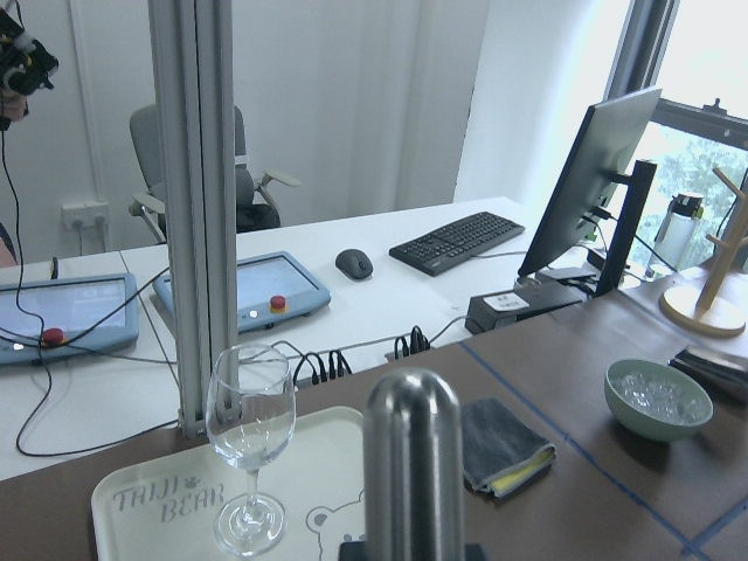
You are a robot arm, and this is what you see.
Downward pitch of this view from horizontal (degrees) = 30
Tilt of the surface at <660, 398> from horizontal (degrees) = 9
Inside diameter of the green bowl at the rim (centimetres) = 13
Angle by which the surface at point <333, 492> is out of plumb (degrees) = 89
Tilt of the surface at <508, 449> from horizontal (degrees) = 2
